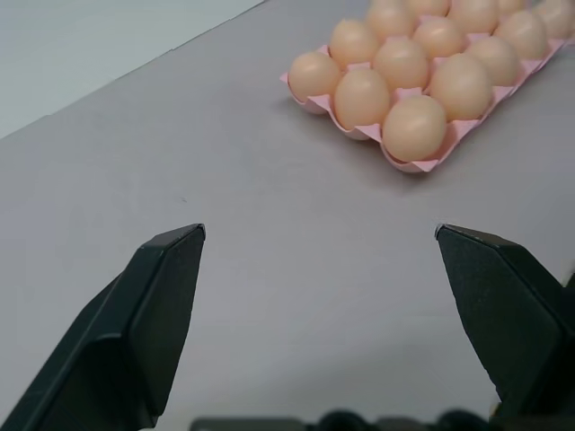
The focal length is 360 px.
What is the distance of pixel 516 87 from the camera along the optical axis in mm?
251

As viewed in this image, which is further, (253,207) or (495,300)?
(253,207)

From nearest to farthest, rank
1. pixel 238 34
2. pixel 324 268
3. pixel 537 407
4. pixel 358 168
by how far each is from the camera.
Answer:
pixel 537 407
pixel 324 268
pixel 358 168
pixel 238 34

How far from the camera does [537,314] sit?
0.208 feet

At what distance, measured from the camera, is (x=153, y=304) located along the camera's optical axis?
2.58 inches

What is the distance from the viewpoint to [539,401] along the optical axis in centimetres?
6.3

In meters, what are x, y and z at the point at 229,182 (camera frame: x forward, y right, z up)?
(0.240, -0.039, 0.024)

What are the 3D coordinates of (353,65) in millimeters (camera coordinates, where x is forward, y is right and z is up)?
(260, 49, 113)

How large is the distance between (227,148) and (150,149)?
0.058 metres

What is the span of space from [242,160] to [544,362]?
21.6cm

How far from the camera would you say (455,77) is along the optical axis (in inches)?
8.81

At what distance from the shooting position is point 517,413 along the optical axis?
0.066 meters

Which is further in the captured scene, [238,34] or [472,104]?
[238,34]

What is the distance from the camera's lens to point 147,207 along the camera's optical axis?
230 millimetres

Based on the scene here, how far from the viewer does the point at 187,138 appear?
0.266 metres

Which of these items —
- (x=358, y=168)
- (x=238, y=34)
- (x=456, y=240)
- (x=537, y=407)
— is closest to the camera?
(x=537, y=407)

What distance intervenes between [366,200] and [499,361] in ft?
0.523

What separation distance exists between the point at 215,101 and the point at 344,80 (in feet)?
0.369

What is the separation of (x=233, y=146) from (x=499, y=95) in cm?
18.6

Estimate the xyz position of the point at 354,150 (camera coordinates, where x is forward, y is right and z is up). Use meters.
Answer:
(0.255, 0.048, 0.049)

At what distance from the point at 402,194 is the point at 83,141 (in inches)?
9.46

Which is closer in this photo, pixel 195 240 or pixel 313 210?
pixel 195 240

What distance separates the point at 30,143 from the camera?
272 millimetres
